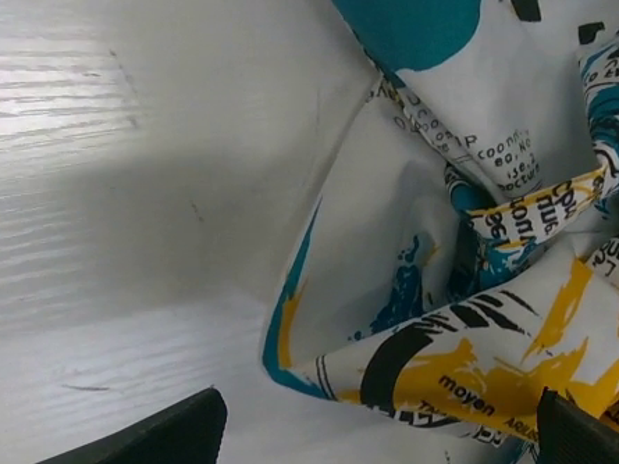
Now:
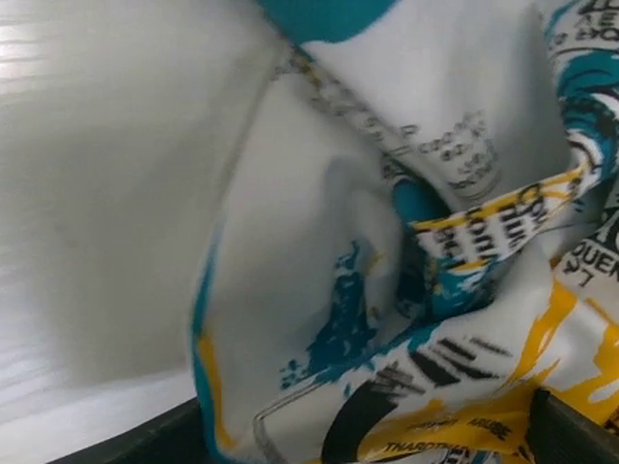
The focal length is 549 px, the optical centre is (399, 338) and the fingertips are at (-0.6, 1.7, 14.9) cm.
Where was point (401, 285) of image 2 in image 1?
[452, 279]
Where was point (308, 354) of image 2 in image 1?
[370, 329]
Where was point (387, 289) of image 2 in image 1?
[441, 277]
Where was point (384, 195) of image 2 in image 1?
[445, 195]
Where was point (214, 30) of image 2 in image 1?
[322, 65]
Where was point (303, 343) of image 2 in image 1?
[368, 319]
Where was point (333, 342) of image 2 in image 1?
[392, 321]
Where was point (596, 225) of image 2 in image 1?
out of view
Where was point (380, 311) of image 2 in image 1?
[433, 297]
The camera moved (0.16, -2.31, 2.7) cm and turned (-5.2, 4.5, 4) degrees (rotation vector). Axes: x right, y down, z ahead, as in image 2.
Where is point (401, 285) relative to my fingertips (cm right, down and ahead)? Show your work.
Match in image 1: (452, 279)
Lens distortion: small
Corrected for the turn = (452, 279) rotated by (5.2, -4.5, -4) degrees = (403, 226)
Shift in y = 226 - 285 = -59 px
Pixels from centre = 226 - 338 = -112 px
Depth = (focal length × move down - pixels from centre × move ahead) / shift = (549 × (-2.31) - (-112) × 2.7) / (-59) = (-1268.19 - (-302.4)) / (-59) = -965.79 / (-59) = 16.4 cm
Right of the camera = (x - centre x) × depth / focal length = (401 - 399) × 16.4 / 549 = 0.1 cm
Down from the camera = (y - centre y) × depth / focal length = (285 - 338) × 16.4 / 549 = -1.6 cm
Offset = (right, down, depth) - fingertips = (0.1, -1.6, 16.4) - (-0.6, 1.7, 14.9) = (0.7, -3.3, 1.5) cm
Between the fingers? no
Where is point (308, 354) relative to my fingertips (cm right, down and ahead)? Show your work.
Match in image 1: (370, 329)
Lens distortion: small
Corrected for the turn = (370, 329) rotated by (5.2, -4.5, -4) degrees = (324, 282)
Shift in y = 282 - 354 = -72 px
Pixels from centre = 282 - 338 = -56 px
Depth = (focal length × move down - pixels from centre × move ahead) / shift = (549 × (-2.31) - (-56) × 2.7) / (-72) = (-1268.19 - (-151.2)) / (-72) = -1116.99 / (-72) = 15.5 cm
Right of the camera = (x - centre x) × depth / focal length = (308 - 399) × 15.5 / 549 = -2.6 cm
Down from the camera = (y - centre y) × depth / focal length = (354 - 338) × 15.5 / 549 = 0.5 cm
Offset = (right, down, depth) - fingertips = (-2.6, 0.5, 15.5) - (-0.6, 1.7, 14.9) = (-2.0, -1.2, 0.6) cm
Between the fingers? maybe
